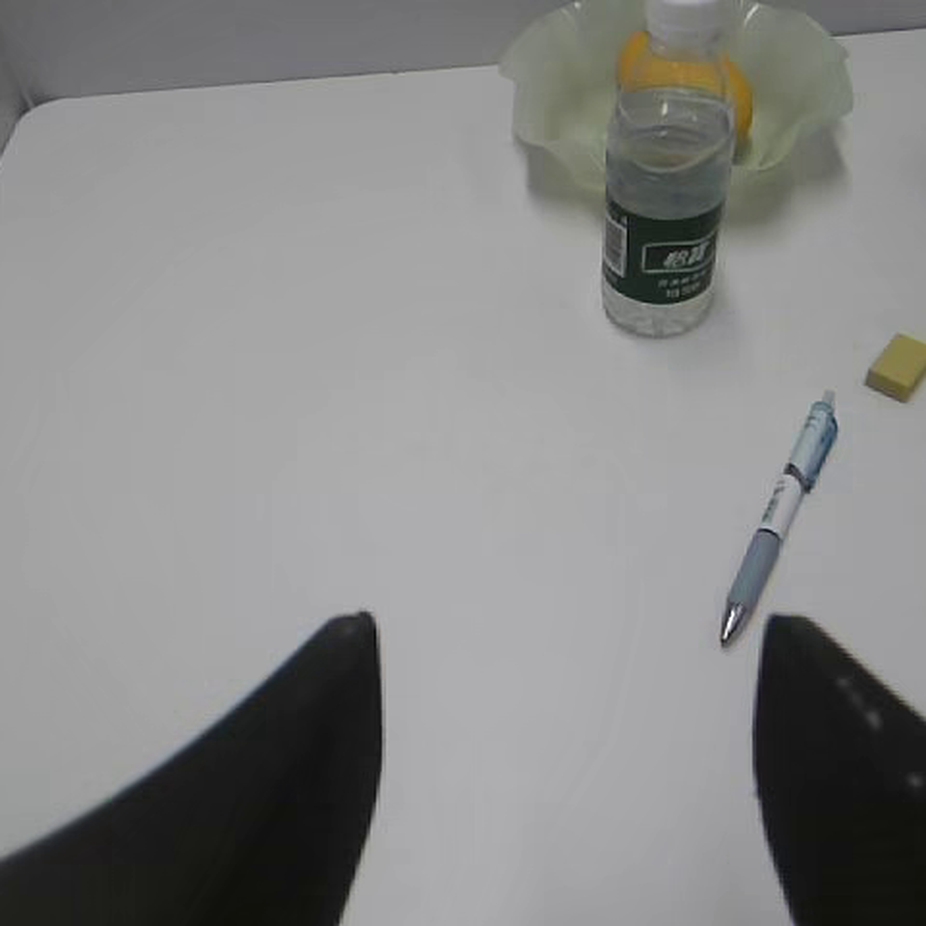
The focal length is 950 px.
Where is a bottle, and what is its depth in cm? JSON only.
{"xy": [674, 124], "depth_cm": 41.9}
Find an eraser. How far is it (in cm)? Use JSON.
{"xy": [905, 357], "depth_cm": 47.1}
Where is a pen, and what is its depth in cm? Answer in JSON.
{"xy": [817, 438], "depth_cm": 44.4}
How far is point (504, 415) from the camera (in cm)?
46.8
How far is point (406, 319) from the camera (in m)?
0.52
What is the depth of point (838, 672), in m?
0.10
